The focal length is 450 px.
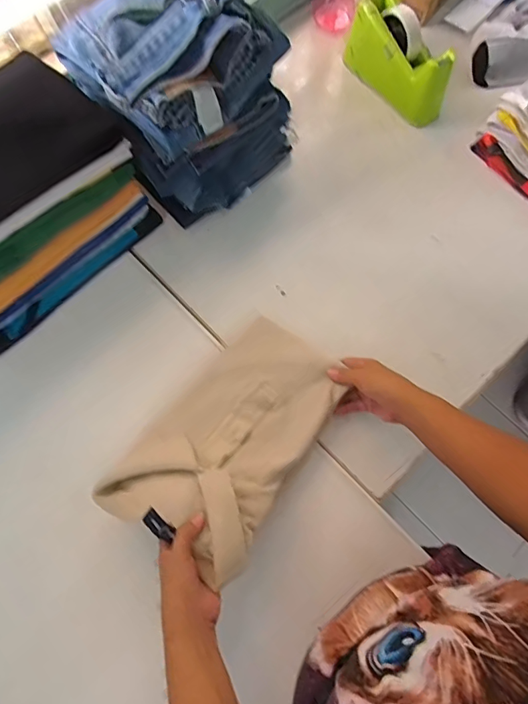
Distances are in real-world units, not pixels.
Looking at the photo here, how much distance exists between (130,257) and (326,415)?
0.373 meters

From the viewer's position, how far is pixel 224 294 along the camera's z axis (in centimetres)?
66.6

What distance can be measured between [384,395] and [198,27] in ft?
1.582

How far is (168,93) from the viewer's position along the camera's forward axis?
52.8 centimetres

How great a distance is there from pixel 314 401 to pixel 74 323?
36.4cm

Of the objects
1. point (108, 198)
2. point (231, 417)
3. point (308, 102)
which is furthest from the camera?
point (308, 102)

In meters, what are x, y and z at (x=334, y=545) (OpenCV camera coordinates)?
(0.091, 0.247, 0.575)

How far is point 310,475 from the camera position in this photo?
1.940ft

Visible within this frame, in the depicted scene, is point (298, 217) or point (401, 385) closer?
point (401, 385)

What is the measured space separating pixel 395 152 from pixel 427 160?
59mm

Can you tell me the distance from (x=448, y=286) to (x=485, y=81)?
0.447 m

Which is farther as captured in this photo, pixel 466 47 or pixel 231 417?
pixel 466 47

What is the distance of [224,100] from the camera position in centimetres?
59.2

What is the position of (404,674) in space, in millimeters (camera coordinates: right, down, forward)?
(90, 206, 289)

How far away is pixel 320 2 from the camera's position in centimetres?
82.3

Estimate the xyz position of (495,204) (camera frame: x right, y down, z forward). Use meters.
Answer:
(0.378, -0.241, 0.723)

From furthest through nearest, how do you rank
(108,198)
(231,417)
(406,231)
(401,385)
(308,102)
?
(308,102), (406,231), (108,198), (231,417), (401,385)

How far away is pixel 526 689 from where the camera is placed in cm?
23.5

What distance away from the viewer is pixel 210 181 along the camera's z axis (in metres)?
0.641

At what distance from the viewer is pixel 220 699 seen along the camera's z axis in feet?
1.227

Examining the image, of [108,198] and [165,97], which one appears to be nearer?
[165,97]

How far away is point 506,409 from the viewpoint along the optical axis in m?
1.316

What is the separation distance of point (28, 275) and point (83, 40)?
303 millimetres
